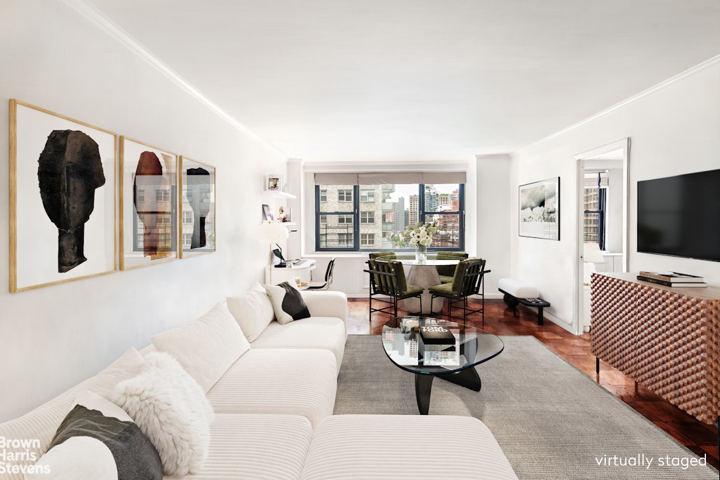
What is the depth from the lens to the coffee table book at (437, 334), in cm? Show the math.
Opposite edges: (420, 335), (454, 335)
True size parallel to the image plane ≈ 29.7 cm
Size in the image = 454 - 420 = 34 px
Focal length ≈ 370 px
Distance = focal length × true size / size in the image = 370 × 29.7 / 34 = 323.2 cm
